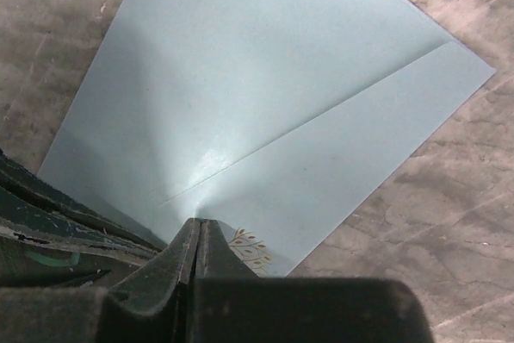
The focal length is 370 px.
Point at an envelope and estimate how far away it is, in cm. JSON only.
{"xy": [259, 77], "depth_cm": 12.8}
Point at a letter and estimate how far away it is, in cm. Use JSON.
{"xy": [249, 248], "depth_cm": 15.4}
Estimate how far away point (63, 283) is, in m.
0.123
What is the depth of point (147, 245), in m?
0.147
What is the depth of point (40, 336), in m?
0.031
